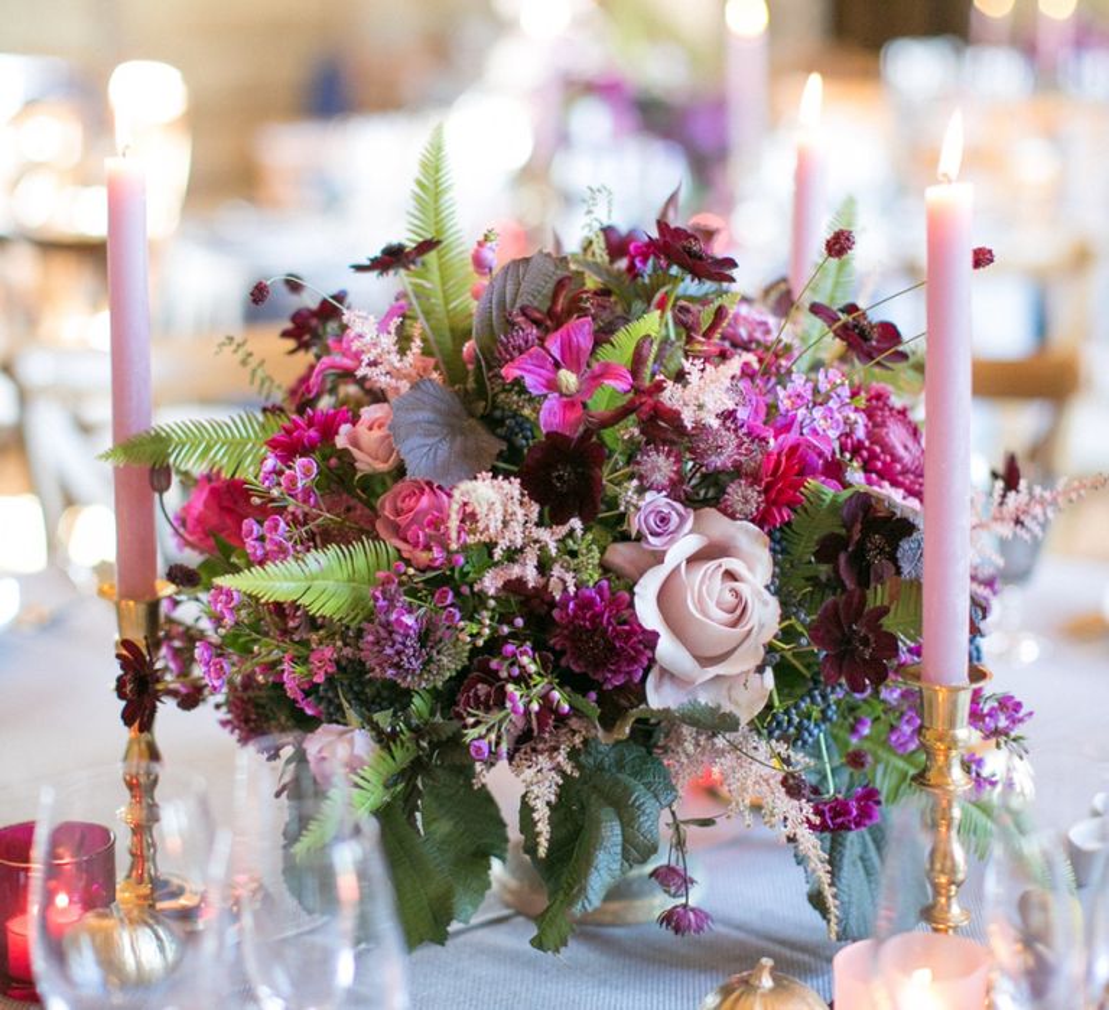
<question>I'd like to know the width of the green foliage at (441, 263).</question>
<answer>33mm</answer>
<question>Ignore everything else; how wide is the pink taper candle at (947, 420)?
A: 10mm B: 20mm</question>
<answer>B</answer>
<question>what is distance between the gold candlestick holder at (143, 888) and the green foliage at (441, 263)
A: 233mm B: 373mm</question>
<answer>B</answer>
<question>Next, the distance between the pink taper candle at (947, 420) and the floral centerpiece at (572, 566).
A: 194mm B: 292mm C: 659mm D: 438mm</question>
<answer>A</answer>
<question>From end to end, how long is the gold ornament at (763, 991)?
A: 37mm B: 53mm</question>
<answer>B</answer>
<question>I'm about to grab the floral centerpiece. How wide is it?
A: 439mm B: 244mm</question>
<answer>A</answer>
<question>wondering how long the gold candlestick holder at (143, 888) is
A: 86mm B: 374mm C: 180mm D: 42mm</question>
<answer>C</answer>
